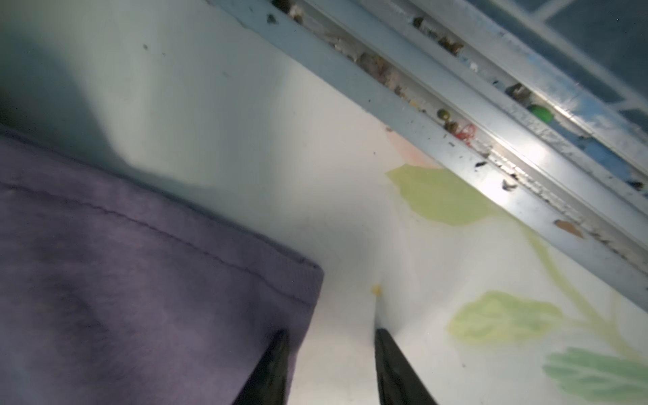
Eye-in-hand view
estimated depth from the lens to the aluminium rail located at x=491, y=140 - 4.0 inches
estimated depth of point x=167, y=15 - 3.5 inches
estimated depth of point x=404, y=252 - 3.7 inches
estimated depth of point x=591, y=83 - 4.3 inches
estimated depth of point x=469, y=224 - 3.6 inches
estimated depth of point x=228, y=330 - 3.9 inches
